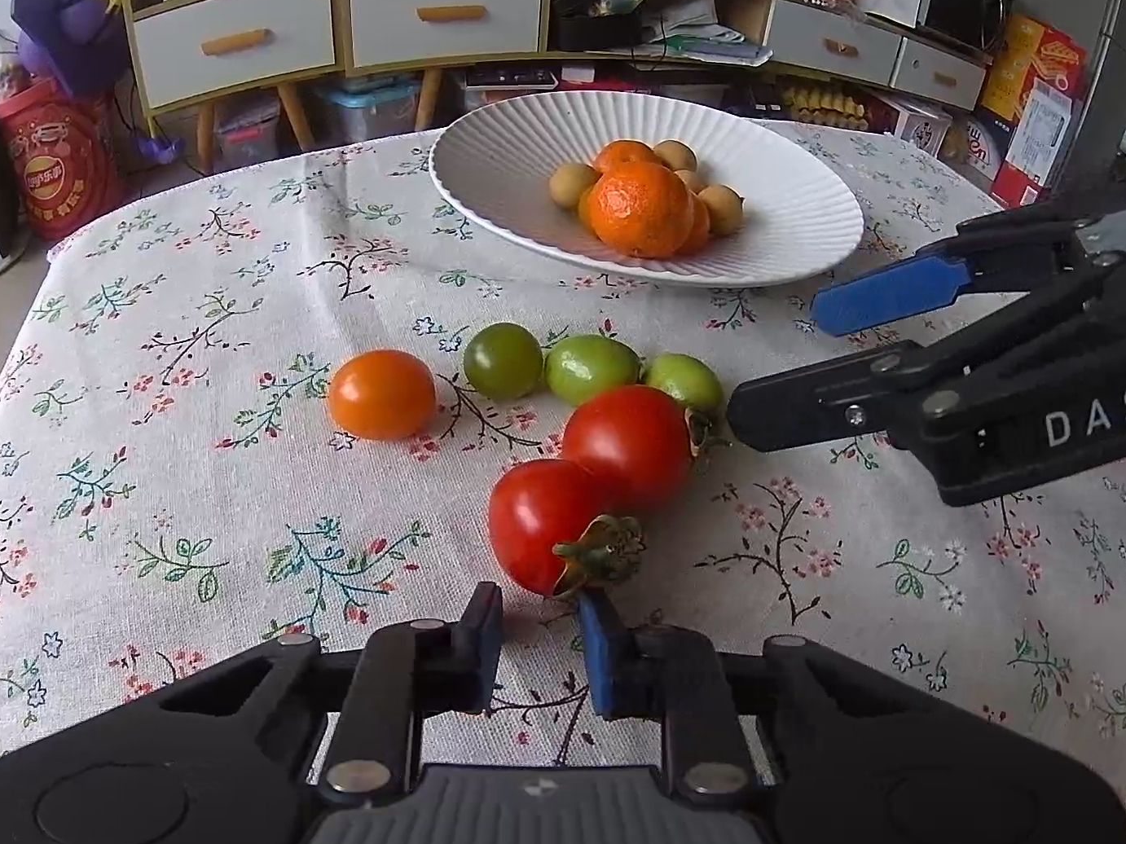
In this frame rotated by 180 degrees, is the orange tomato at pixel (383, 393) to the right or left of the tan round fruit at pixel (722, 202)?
right

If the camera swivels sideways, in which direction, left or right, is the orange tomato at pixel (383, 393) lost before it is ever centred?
right

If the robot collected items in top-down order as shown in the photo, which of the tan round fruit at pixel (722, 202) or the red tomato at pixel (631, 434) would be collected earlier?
the tan round fruit

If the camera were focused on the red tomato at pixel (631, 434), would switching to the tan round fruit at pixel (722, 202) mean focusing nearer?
no

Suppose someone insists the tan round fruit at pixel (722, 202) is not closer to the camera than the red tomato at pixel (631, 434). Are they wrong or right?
right

